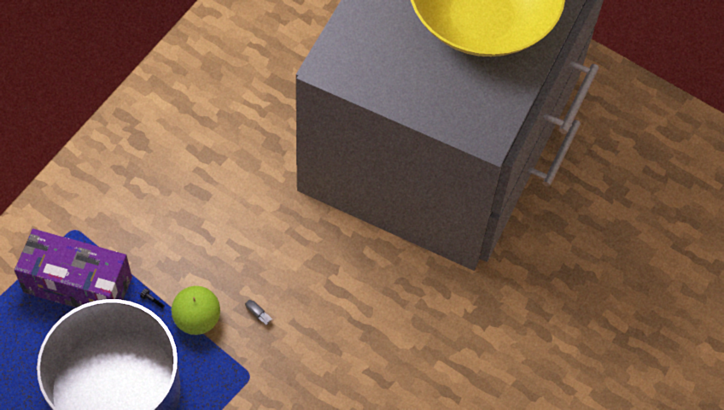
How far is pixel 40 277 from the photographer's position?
185.3 centimetres

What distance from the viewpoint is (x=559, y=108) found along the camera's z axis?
1999 mm

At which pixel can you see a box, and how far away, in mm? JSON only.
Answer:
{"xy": [71, 270], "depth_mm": 1859}

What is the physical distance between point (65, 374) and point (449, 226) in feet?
1.744

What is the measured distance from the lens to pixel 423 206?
73.67 inches

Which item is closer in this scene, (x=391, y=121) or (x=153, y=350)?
(x=391, y=121)

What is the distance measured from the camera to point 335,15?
1795 millimetres

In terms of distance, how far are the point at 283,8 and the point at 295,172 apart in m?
0.280

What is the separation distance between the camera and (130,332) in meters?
1.894

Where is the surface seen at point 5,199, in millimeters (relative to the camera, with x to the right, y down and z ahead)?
(-738, -11, 2995)

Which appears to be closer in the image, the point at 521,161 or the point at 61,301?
the point at 521,161

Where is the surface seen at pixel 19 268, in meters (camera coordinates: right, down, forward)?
(-0.440, 0.082, 1.857)

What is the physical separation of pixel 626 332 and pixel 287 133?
0.545m

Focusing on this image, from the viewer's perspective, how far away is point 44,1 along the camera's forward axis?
322.8cm

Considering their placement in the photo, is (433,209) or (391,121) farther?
(433,209)

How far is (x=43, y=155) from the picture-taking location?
119.95 inches

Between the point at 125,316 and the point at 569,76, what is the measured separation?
0.661 meters

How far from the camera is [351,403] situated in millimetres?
1865
